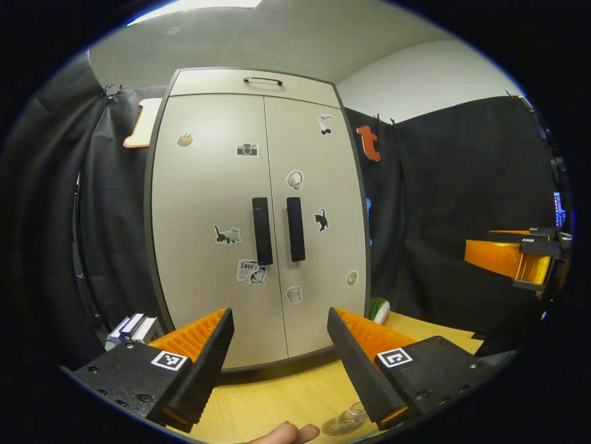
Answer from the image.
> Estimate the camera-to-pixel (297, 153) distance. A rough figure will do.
Depth: 16 in.
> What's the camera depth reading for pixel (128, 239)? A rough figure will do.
Around 21 in.
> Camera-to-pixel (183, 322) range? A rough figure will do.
It's about 12 in away.
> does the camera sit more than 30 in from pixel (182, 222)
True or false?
False
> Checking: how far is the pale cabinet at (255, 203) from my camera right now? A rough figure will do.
Roughly 14 in.
